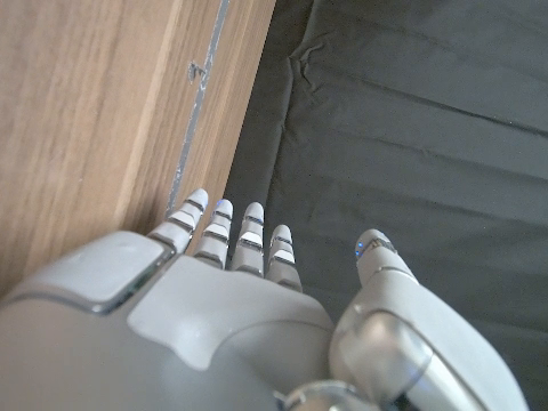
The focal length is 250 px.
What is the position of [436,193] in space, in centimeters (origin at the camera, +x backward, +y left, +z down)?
(-50.9, -32.1, -2.1)

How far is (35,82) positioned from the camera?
0.084m

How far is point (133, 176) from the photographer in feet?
0.518

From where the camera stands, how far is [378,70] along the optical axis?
0.499 metres

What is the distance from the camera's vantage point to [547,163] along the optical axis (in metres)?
0.516

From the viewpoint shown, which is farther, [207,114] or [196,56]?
[207,114]

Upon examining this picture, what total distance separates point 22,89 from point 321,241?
1.524 ft

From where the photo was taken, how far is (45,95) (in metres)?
0.088

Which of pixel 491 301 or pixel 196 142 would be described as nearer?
pixel 196 142

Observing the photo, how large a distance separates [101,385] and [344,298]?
1.681ft

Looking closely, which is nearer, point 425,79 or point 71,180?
point 71,180

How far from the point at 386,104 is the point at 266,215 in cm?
30.4

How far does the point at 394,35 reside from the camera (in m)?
0.500

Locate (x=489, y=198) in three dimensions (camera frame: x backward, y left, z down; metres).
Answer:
(-0.514, -0.427, -0.013)

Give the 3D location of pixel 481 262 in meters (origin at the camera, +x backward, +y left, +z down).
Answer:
(-0.521, -0.420, 0.107)

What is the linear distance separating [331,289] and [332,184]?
19.3cm

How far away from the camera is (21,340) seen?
0.047 meters

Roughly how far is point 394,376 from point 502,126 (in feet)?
2.126

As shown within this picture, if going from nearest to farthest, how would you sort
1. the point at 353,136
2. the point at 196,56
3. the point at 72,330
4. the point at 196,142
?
the point at 72,330
the point at 196,56
the point at 196,142
the point at 353,136

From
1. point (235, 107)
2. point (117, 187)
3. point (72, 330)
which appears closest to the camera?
point (72, 330)

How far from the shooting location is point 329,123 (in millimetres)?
497

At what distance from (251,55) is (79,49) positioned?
1.160 feet

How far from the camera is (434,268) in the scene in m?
0.515
